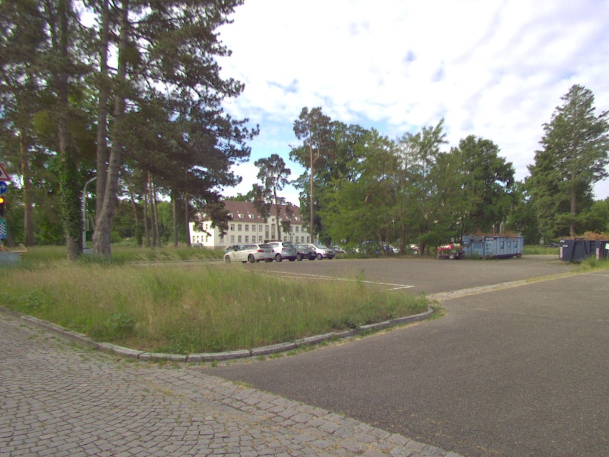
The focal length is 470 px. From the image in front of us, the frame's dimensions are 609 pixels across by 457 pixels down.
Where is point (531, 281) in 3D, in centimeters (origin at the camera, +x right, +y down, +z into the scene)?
(885, 200, 1771)

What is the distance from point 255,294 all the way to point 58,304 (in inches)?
190

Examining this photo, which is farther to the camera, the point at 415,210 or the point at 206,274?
the point at 415,210

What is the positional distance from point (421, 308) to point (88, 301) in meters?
6.77

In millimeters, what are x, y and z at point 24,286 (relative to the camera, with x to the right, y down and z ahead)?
(-7017, 1437, 12335)

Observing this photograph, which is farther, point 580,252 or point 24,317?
point 580,252

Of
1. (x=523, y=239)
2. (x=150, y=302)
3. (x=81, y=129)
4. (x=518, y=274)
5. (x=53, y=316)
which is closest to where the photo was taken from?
(x=150, y=302)

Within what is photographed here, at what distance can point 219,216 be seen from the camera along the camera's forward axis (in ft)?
167

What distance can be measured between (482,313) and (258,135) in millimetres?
18475

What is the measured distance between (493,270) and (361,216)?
16.7 meters

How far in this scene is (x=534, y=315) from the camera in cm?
925

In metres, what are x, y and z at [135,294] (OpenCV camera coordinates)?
(-3.15, 1.20, 9.08)

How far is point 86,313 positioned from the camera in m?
9.07

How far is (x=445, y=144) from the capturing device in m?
35.3

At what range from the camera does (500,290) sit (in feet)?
46.6

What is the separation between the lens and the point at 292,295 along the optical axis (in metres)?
9.21

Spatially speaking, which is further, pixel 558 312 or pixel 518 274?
pixel 518 274

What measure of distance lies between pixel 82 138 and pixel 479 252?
2714 cm

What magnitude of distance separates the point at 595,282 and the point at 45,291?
17116 millimetres

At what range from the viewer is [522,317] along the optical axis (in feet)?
29.7

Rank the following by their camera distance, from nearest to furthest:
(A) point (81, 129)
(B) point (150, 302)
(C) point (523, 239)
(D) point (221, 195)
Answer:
(B) point (150, 302) → (A) point (81, 129) → (D) point (221, 195) → (C) point (523, 239)

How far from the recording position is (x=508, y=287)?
1479 centimetres

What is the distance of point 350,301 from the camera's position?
974 cm
